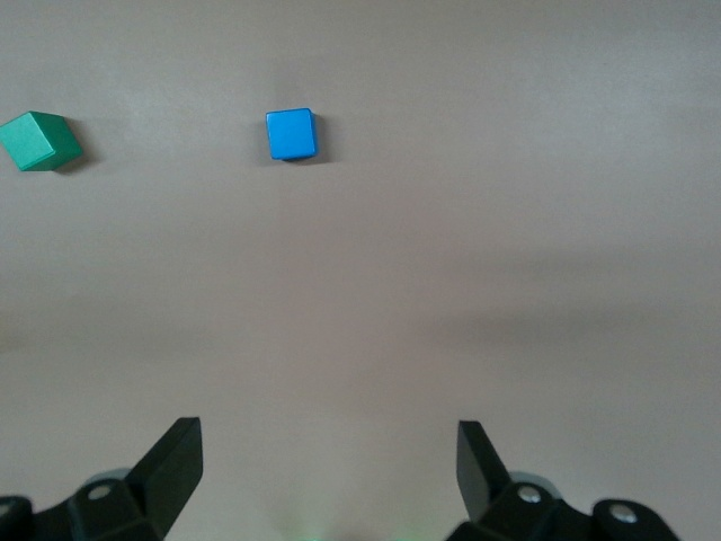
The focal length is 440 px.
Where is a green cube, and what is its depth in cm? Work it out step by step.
Location: (39, 140)
Edges: (11, 157), (67, 125)
Size in the image = sqrt((67 - 11)**2 + (157 - 125)**2) = 64 px
Real size ~ 6.9 cm
Distance = focal length * real size / size in the image = 440 * 6.9 / 64 = 47.4 cm
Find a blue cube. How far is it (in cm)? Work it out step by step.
Location: (292, 134)
Edges: (289, 110), (295, 160)
Size in the image = sqrt((295 - 289)**2 + (160 - 110)**2) = 50 px
Real size ~ 5.3 cm
Distance = focal length * real size / size in the image = 440 * 5.3 / 50 = 46.6 cm
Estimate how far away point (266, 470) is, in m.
0.626
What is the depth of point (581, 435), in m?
0.613
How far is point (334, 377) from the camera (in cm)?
59.1
